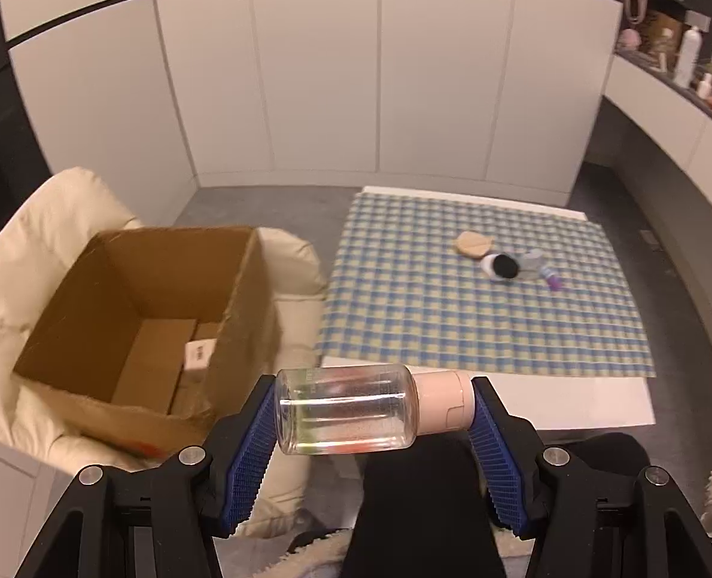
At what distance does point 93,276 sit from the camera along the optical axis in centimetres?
49.0

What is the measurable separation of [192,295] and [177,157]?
1.226 meters

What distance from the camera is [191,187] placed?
164.5 centimetres

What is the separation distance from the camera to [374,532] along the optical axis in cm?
30.1

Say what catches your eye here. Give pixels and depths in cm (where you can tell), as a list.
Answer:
- clear bottle (350,410)
- open cardboard box (147,317): 63.3 cm

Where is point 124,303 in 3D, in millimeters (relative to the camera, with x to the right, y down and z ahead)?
(-423, 26, 580)

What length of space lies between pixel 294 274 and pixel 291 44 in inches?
41.31

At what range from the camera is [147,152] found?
1263 millimetres

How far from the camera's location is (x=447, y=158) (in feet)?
4.802

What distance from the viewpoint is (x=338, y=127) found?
1423 mm

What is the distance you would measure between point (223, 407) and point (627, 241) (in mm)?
1780

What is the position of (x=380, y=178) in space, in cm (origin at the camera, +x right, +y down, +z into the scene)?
(10.5, -49.0, 158.9)

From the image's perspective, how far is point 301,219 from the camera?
4.893 feet

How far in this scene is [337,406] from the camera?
0.103m

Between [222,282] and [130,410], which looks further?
[222,282]

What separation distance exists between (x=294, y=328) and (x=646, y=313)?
51.89 inches

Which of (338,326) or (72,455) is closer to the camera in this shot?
(72,455)

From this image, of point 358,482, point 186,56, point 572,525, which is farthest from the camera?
point 186,56
